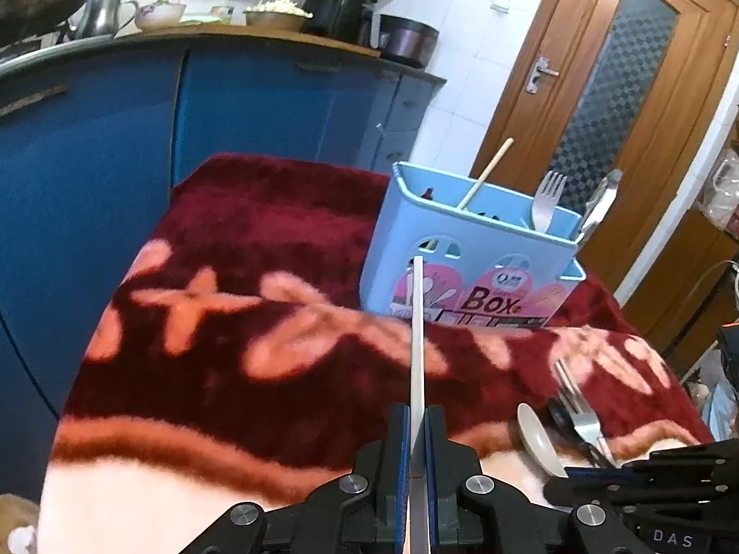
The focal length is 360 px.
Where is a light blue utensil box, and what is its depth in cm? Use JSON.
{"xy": [474, 252], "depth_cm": 24.5}
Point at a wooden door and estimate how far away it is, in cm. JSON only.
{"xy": [629, 102], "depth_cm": 107.9}
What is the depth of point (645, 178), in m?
1.22
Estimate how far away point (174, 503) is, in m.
0.12
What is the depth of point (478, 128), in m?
1.38
